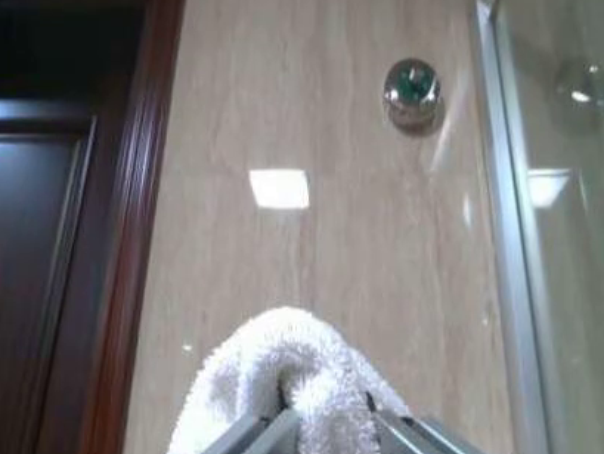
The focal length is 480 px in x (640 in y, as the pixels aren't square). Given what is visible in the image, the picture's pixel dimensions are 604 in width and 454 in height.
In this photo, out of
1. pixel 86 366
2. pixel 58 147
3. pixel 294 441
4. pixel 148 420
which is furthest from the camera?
pixel 58 147

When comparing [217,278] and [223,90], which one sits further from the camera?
[223,90]

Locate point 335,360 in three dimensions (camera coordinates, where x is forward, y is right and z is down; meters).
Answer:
(0.171, 0.013, 0.036)

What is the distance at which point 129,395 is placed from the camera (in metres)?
0.642

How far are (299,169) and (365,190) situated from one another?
105 millimetres

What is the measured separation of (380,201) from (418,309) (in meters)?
0.135

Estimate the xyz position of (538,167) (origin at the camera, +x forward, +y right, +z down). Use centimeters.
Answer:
(65.4, 32.3, -6.0)

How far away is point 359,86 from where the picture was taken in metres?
0.795

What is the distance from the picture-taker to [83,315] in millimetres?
793

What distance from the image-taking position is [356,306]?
0.672 metres

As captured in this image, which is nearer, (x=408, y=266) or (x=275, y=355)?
(x=275, y=355)

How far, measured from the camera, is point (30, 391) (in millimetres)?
755

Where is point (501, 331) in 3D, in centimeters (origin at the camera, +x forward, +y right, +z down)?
(64.4, 27.1, 10.7)

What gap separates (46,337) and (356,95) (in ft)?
1.925

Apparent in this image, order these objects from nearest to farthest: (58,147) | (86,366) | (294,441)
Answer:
(294,441)
(86,366)
(58,147)

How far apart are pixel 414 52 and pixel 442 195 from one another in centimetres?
20.8

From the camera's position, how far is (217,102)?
2.646 ft

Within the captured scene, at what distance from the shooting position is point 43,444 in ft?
2.381

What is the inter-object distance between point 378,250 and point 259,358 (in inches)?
21.30

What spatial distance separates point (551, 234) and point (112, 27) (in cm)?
77.9

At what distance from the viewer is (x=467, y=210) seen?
27.71 inches

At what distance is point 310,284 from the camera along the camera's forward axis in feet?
2.257
